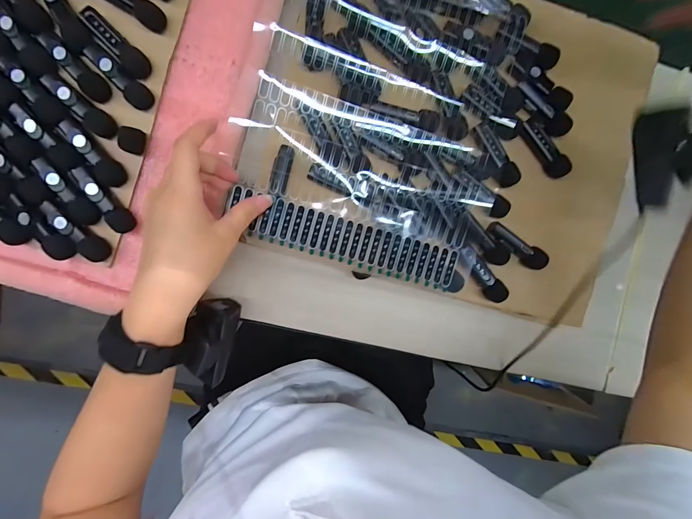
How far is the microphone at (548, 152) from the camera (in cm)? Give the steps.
Edge pixels: (522, 122), (565, 176)
Actual span across the line of sight ≈ 6.5 cm
Apparent span = sqrt((565 - 522)^2 + (176 - 122)^2) = 69 px
Focal length ≈ 320 px
Distance = focal length * actual span / apparent span = 320 * 6.5 / 69 = 30.1 cm
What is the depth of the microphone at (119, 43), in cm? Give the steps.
Edge pixels: (82, 9), (148, 76)
Actual span across the line of sight ≈ 8.0 cm
Apparent span = sqrt((148 - 82)^2 + (76 - 9)^2) = 94 px
Distance = focal length * actual span / apparent span = 320 * 8.0 / 94 = 27.2 cm
